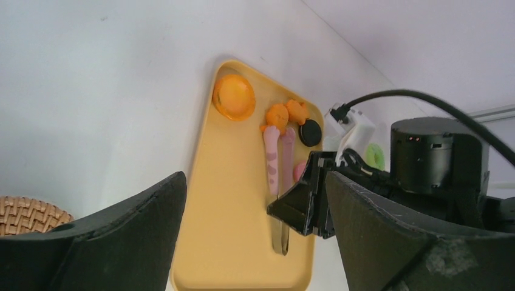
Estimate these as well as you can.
Measured left/right from the fingertips, the large orange tart seen at (233, 96) sits 3.2 cm to the left.
The left/right displacement of the yellow tray seen at (231, 230) relative to the tool tip is 3.4 cm to the left.
The fingertips lie closer to one of the green donut seen at (374, 156) and the black round seen at (310, 132): the black round.
